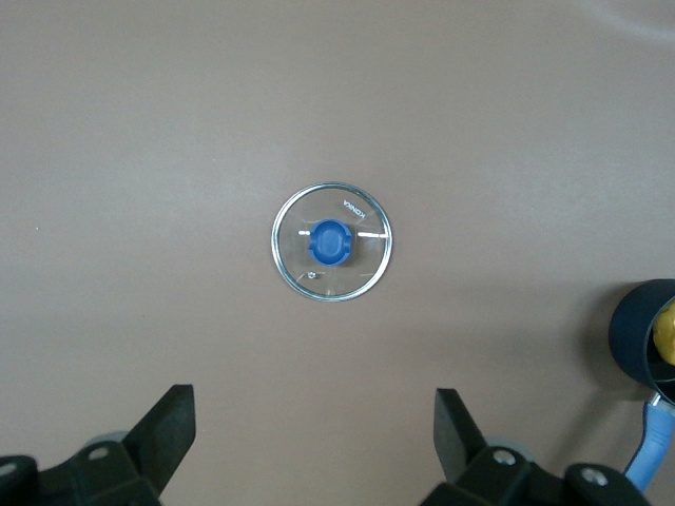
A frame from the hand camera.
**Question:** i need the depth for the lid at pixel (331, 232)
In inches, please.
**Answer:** Depth: 21.2 in.

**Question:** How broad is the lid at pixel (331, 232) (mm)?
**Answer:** I'd put it at 174 mm.

